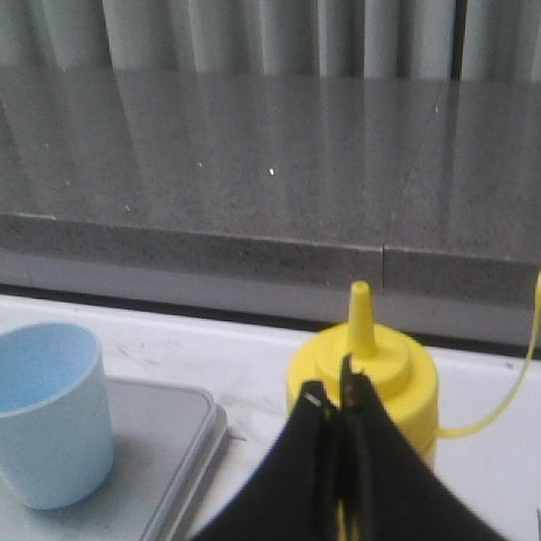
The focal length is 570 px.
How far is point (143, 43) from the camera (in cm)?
110.3
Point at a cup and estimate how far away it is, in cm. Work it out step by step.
Pixel: (31, 386)
Opposite edges: (22, 328), (46, 508)
Apparent size = √((46 − 22)² + (508 − 328)²) = 182 px
True size ≈ 9.9 cm
Distance from the camera = focal length × true size ÷ apparent size = 570 × 9.9 ÷ 182 = 31.0 cm
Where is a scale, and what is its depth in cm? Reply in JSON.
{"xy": [169, 427], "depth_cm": 37.4}
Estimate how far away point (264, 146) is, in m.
0.698
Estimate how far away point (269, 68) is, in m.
1.042
